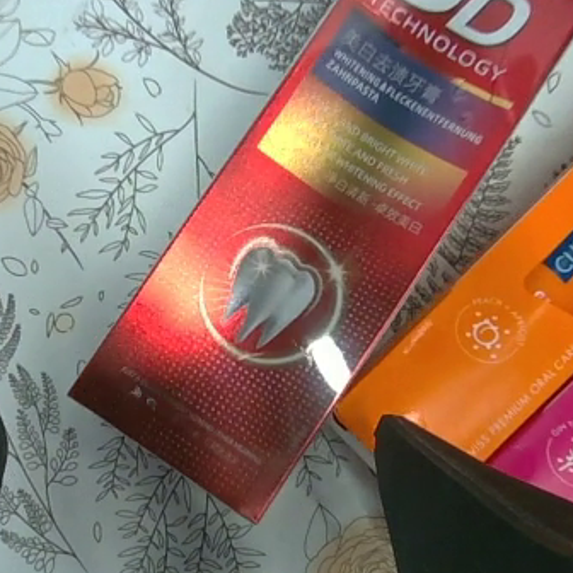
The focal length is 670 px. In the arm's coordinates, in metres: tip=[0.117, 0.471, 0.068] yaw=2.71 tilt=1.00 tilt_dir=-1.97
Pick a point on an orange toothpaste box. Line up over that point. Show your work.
Orange toothpaste box: pixel (509, 335)
Going straight down, the gripper lands at: (189, 433)
Error right in the picture ~ 0.078 m
Error up in the picture ~ 0.024 m
Picture right, in the arm's axes = (cos(yaw), sin(yaw)) = (cos(2.71), sin(2.71)) = (-0.908, 0.418)
Picture up, in the arm's axes = (-sin(yaw), cos(yaw)) = (-0.418, -0.908)
Move = error right * picture right + error up * picture up = 0.078 * (-0.908, 0.418) + 0.024 * (-0.418, -0.908) = (-0.081, 0.011) m
Target = tip + move = (0.117, 0.471) + (-0.081, 0.011) = (0.036, 0.482) m
Distance to move = sqrt((-0.081)**2 + 0.011**2) = 0.082 m
Already lined up (within 0.02 m)? 0.082 >= 0.02, so no
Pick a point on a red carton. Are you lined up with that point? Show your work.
Red carton: pixel (278, 287)
Going straight down, the gripper lands at: (189, 433)
Error right in the picture ~ 0.021 m
Error up in the picture ~ 0.035 m
Picture right, in the arm's axes = (cos(yaw), sin(yaw)) = (cos(2.71), sin(2.71)) = (-0.908, 0.418)
Picture up, in the arm's axes = (-sin(yaw), cos(yaw)) = (-0.418, -0.908)
Move = error right * picture right + error up * picture up = 0.021 * (-0.908, 0.418) + 0.035 * (-0.418, -0.908) = (-0.034, -0.023) m
Target = tip + move = (0.117, 0.471) + (-0.034, -0.023) = (0.083, 0.448) m
Distance to move = sqrt((-0.034)**2 + (-0.023)**2) = 0.041 m
Lined up (within 0.02 m)? 0.041 >= 0.02, so no
